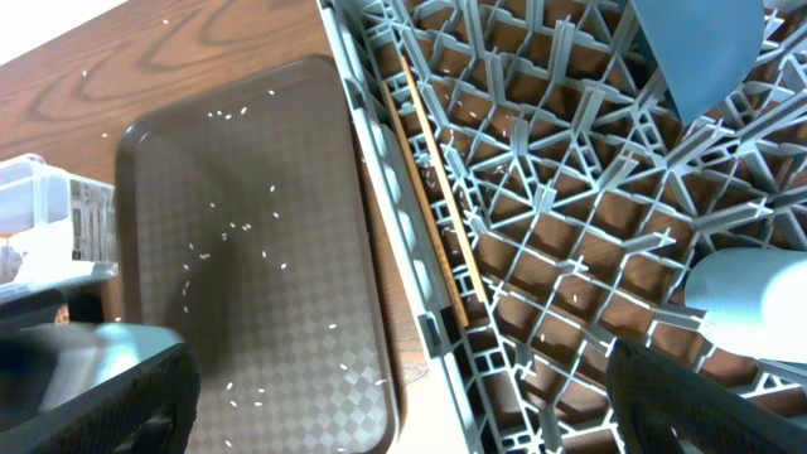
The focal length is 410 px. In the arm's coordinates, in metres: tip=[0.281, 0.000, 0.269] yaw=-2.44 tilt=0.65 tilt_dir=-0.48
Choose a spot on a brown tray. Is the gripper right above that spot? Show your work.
Brown tray: pixel (281, 328)
Spot straight below the gripper: (487, 315)
Gap right in the picture ~ -0.205 m
Gap up in the picture ~ -0.018 m
Picture right, in the arm's axes = (cos(yaw), sin(yaw)) = (cos(-2.44), sin(-2.44)) = (-0.764, -0.645)
Picture up, in the arm's axes = (-sin(yaw), cos(yaw)) = (0.645, -0.764)
Move = gap right * picture right + gap up * picture up = -0.205 * (-0.764, -0.645) + (-0.018) * (0.645, -0.764) = (0.145, 0.146) m
Goal = tip + move = (0.281, 0.000) + (0.145, 0.146) = (0.426, 0.146) m
Distance to move = sqrt(0.145**2 + 0.146**2) = 0.206 m
Lined up (within 0.02 m)? 0.206 >= 0.02, so no
